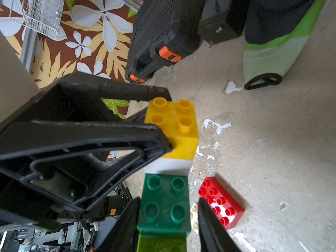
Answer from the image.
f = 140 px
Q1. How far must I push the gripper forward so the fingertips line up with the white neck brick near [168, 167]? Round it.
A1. 1 cm

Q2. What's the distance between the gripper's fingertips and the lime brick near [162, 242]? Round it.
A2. 2 cm

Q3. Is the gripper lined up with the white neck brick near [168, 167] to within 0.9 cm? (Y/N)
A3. N

